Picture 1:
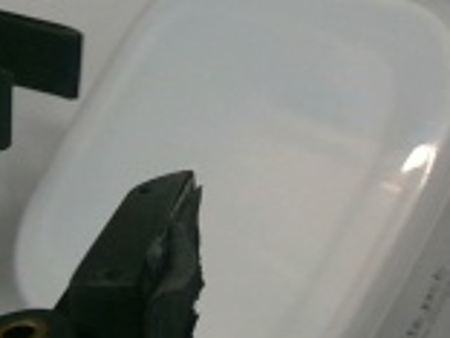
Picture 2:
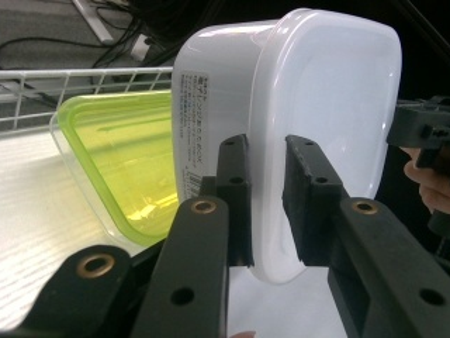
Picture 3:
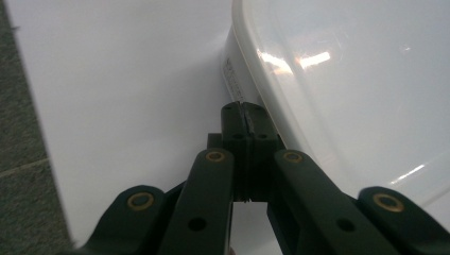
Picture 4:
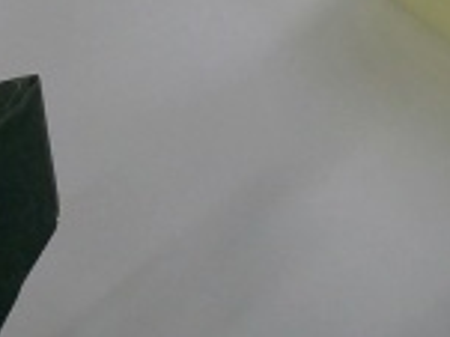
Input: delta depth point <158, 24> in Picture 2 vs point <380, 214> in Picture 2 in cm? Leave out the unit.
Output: 157.7
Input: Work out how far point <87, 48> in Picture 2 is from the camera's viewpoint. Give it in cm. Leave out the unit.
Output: 155.0
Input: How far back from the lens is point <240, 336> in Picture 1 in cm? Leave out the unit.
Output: 12.8
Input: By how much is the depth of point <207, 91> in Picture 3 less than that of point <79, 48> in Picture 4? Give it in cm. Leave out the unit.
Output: 4.3
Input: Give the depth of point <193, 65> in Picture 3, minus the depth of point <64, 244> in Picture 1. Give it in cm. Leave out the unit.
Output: -4.2
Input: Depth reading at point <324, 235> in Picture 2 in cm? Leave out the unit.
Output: 8.1
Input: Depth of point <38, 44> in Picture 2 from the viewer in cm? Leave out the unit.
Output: 139.9
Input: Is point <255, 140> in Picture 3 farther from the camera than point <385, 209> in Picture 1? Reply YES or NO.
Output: NO
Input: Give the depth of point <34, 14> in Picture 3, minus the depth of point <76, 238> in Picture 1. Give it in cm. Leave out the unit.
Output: -5.2
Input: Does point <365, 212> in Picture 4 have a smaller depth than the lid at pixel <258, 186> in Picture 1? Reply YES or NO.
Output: NO
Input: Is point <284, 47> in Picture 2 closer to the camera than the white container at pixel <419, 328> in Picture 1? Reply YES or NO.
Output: YES
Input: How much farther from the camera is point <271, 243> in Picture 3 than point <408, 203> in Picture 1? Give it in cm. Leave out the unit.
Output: 2.0
